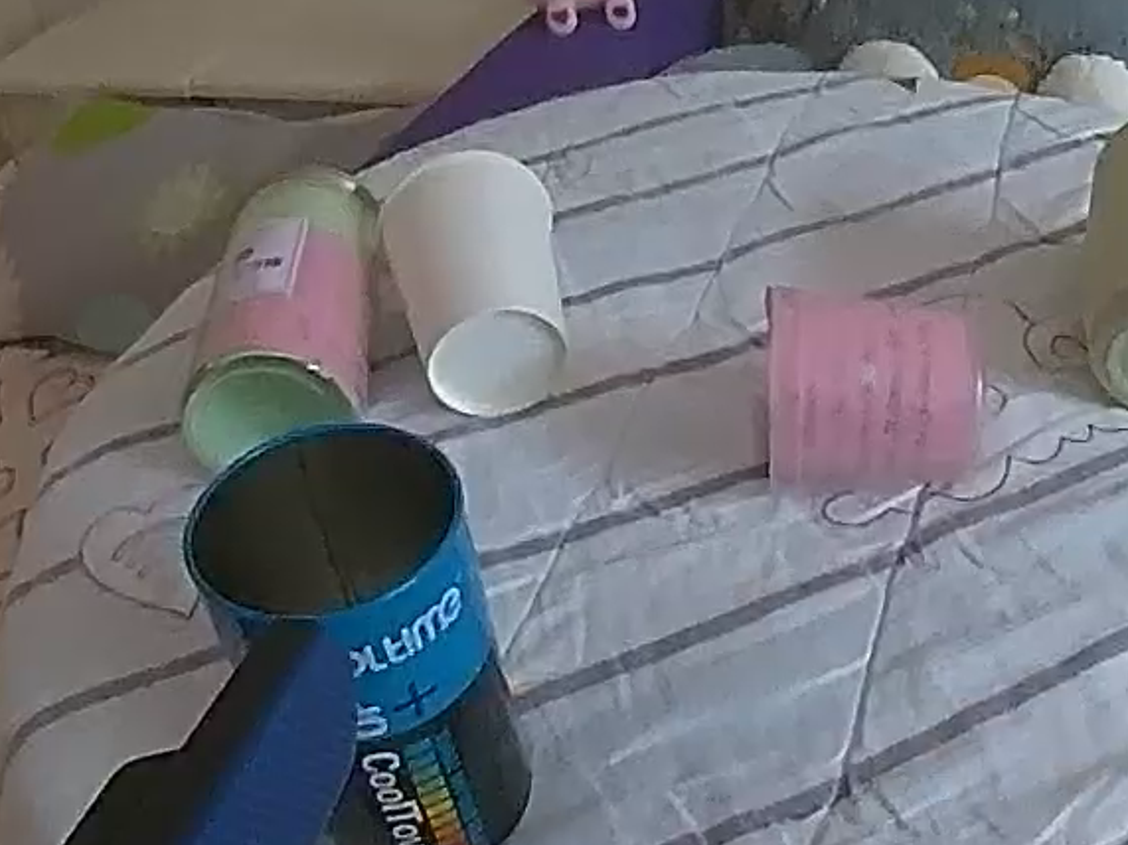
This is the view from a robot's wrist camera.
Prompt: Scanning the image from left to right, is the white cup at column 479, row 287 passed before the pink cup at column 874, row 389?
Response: Yes

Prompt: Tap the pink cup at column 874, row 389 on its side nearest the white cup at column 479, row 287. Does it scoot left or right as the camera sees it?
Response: Right

